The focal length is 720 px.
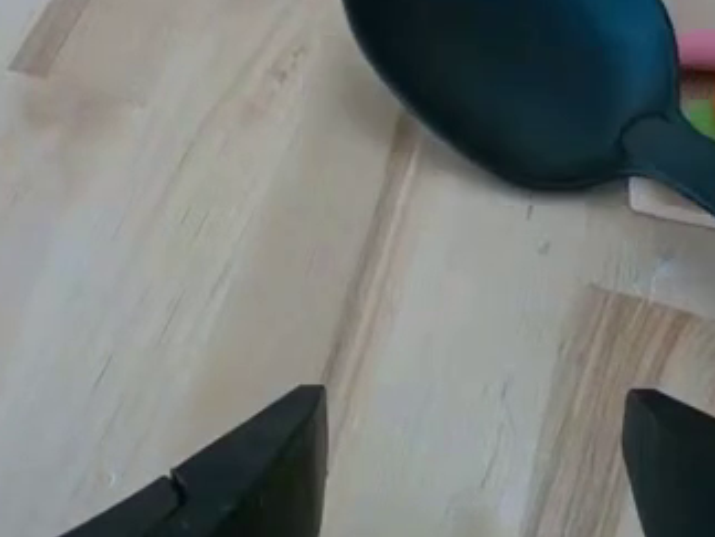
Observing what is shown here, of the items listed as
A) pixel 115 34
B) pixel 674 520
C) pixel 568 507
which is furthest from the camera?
pixel 115 34

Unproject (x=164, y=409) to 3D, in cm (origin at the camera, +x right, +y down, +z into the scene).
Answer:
(-4.7, 3.5, 17.8)

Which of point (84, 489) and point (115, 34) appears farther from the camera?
point (115, 34)

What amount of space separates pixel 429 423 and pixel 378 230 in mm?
55

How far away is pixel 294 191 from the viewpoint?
203 mm

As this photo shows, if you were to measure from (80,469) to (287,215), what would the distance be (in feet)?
0.270

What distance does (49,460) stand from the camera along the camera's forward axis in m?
0.174

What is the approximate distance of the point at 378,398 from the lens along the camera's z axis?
179 millimetres

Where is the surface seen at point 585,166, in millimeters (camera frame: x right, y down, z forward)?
(64, -28, 196)

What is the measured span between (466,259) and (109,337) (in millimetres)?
95

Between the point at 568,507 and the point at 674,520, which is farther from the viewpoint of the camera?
the point at 568,507

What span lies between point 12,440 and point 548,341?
0.135 metres

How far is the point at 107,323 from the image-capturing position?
18.8 cm

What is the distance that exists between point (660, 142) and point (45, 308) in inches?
6.63

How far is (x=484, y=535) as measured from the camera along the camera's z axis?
16.5cm

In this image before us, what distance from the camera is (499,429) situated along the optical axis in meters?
0.175

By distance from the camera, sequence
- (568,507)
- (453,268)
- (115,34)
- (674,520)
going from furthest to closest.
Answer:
(115,34), (453,268), (568,507), (674,520)

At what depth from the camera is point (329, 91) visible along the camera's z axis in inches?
8.53

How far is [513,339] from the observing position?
0.185 m

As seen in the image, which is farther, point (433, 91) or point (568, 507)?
point (433, 91)

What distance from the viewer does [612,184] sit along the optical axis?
20.3cm

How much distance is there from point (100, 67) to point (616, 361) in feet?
0.561

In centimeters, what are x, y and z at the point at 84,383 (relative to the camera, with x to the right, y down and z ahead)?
(-6.7, 2.9, 18.1)
